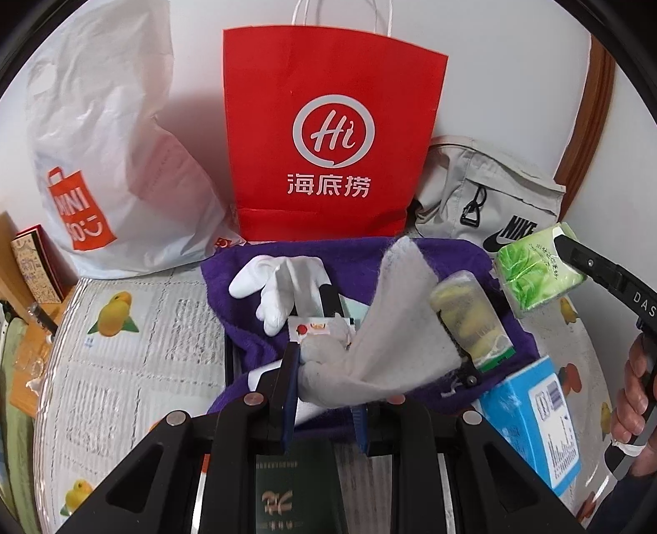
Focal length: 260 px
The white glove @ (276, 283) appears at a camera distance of 8 inches.
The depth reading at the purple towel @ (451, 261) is 13 inches.
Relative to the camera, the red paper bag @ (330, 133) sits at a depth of 10 inches.
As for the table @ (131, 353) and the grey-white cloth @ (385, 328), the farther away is the table.
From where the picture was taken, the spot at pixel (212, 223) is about 12 inches away.
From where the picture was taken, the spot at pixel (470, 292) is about 10 inches away.
